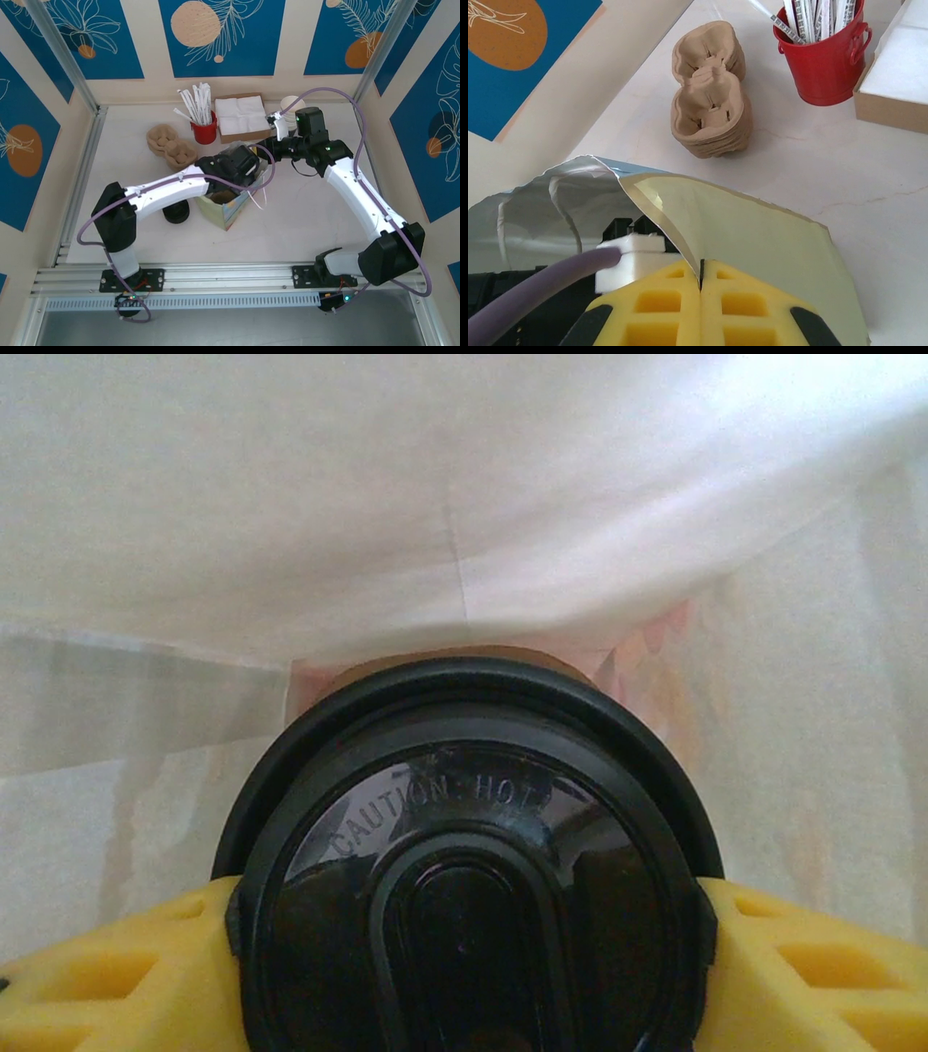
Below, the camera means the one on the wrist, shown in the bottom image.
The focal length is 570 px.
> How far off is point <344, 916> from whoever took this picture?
81 mm
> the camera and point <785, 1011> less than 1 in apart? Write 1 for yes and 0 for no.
0
